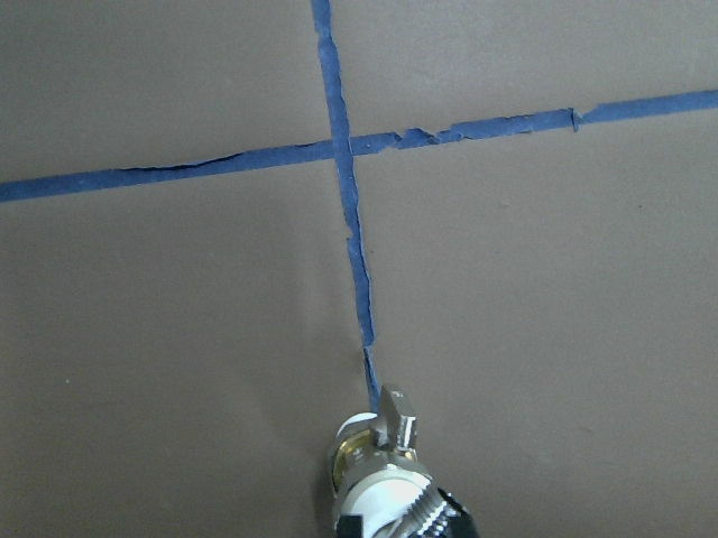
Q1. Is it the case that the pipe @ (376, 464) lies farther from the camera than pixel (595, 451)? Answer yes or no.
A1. No

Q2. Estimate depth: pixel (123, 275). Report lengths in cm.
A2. 27.0 centimeters

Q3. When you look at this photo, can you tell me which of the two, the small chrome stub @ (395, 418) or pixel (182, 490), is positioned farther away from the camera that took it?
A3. Pixel (182, 490)

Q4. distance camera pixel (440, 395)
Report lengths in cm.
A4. 27.6 centimeters

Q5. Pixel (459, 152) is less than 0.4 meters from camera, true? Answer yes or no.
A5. Yes

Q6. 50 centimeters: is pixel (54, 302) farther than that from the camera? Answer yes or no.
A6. No

